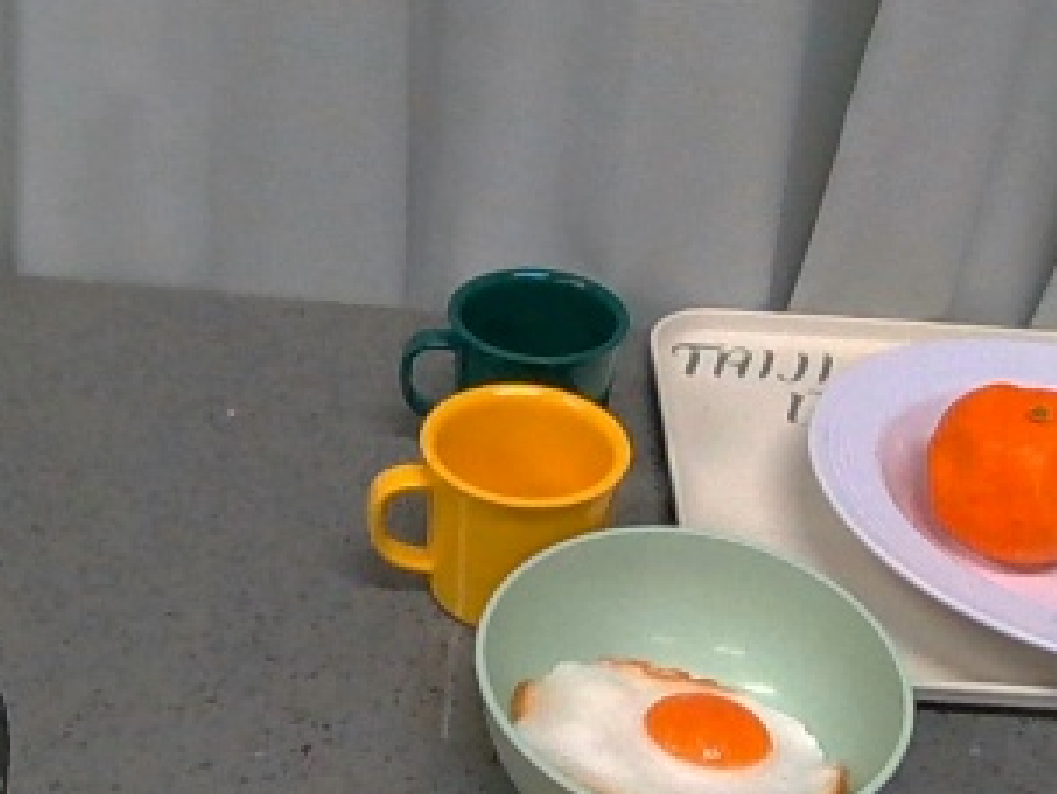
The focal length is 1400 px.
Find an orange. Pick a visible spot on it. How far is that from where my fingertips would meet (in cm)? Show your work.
Where the fingertips would meet: pixel (591, 704), depth: about 10.2 cm
Orange: pixel (1023, 466), depth: about 53.8 cm
Ahead = object depth - fingertip depth = 53.8 - 10.2 = 43.6 cm
Right of the fingertips: about 21.2 cm
Down from the fingertips: about -1.2 cm
Total distance = sqrt(ahead^2 + right^2 + down^2) = sqrt(43.6^2 + 21.2^2 + (-1.2)^2) = 48.5 cm
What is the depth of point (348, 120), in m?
0.673
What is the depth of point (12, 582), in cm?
54.0
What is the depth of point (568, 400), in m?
0.537
